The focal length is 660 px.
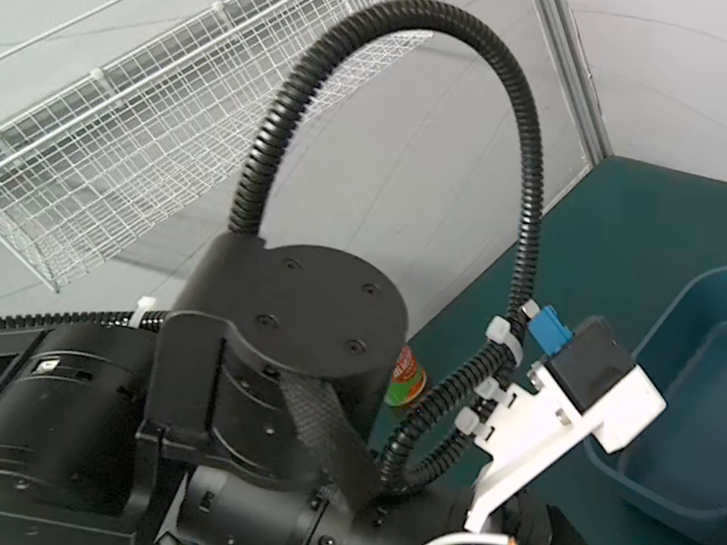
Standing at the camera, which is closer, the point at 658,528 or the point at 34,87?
the point at 658,528

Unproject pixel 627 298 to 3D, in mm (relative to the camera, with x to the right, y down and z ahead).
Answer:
(308, 27, 721)

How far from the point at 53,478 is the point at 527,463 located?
15.2cm

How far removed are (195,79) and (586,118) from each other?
0.513m

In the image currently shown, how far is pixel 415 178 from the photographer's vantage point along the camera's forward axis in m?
0.844

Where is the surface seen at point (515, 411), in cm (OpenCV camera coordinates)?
(6.2, 5.2, 25.9)

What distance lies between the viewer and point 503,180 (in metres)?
0.902

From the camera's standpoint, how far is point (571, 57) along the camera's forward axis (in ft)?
2.875

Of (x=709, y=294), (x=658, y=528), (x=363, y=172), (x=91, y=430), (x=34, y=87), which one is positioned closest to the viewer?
(x=91, y=430)

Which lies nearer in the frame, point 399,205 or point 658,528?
point 658,528

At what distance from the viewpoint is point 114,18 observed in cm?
67.8

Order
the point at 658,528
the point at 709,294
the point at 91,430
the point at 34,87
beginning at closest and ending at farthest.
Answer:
the point at 91,430, the point at 658,528, the point at 709,294, the point at 34,87

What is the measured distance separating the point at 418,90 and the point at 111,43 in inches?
12.33

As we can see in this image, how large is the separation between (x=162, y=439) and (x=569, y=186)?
82.5cm

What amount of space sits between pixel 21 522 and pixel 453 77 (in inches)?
27.74

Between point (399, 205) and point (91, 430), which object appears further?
point (399, 205)

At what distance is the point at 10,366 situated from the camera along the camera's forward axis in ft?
0.890

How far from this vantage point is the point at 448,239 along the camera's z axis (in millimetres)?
888

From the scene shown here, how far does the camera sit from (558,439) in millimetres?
250

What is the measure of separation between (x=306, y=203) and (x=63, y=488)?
1.909 ft

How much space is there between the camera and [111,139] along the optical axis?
2.262 ft

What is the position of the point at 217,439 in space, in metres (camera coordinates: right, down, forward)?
(-0.043, 0.051, 0.236)

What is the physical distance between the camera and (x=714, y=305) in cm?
60.5
